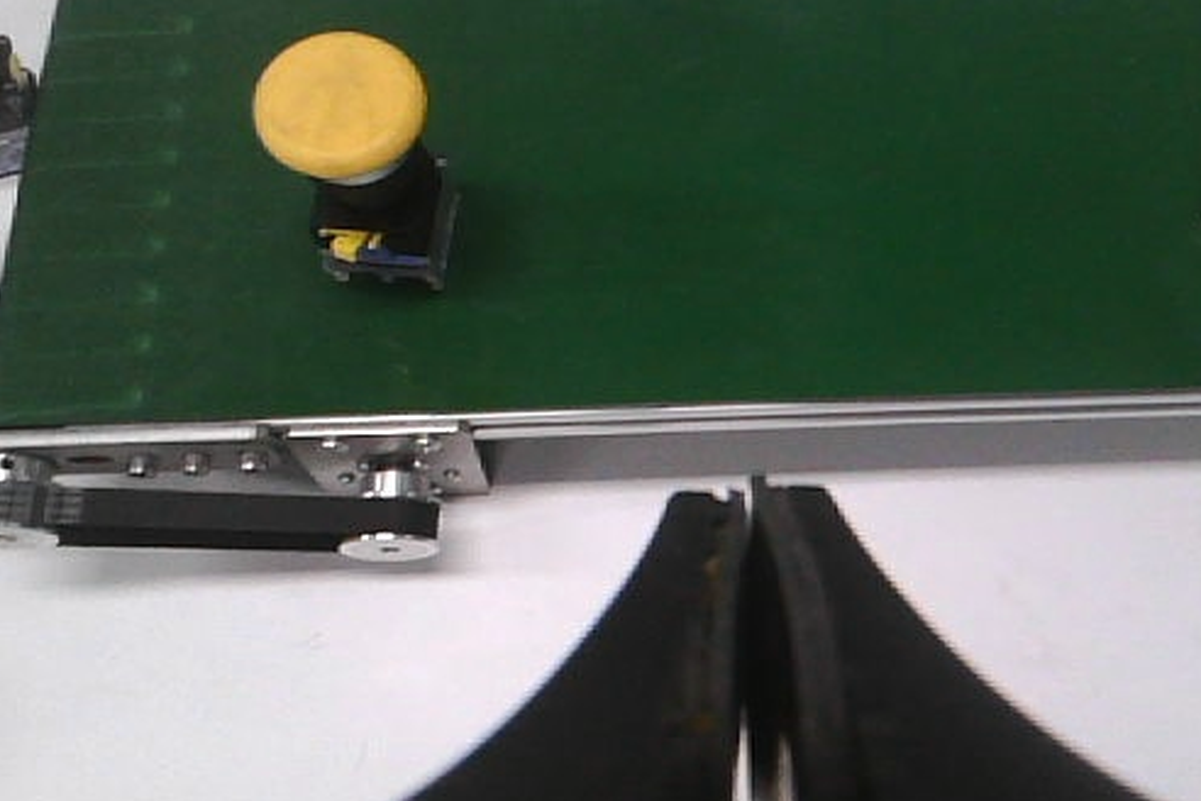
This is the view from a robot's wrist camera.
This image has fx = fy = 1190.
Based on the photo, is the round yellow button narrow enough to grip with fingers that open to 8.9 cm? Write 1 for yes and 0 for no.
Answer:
1
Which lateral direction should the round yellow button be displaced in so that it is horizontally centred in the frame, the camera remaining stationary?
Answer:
right
